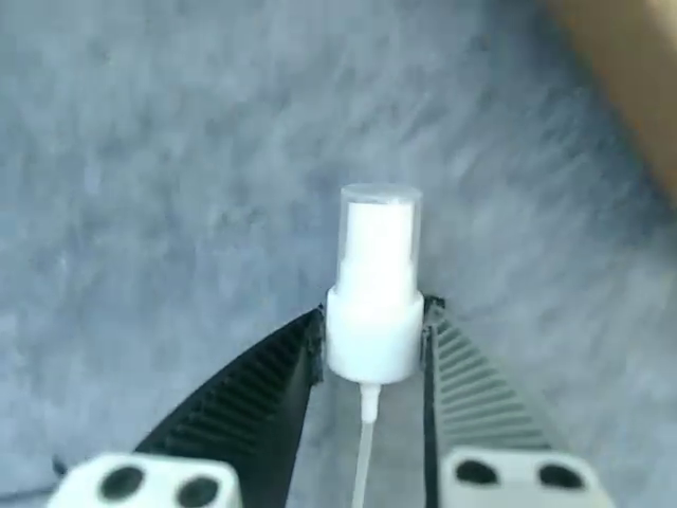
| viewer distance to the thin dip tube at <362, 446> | 13 centimeters. |
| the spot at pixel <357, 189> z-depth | 11 centimeters. |
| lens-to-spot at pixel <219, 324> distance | 13 centimeters. |
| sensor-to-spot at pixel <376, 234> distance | 10 centimeters. |
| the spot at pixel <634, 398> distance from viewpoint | 12 centimeters. |
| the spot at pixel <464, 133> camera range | 10 centimeters. |
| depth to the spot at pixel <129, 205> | 12 centimeters. |
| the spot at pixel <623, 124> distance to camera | 10 centimeters. |
